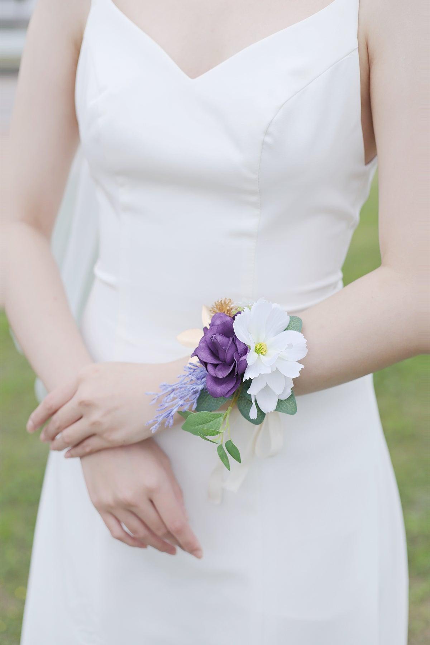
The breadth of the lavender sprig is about 4 cm.
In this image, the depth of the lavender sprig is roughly 96 cm.
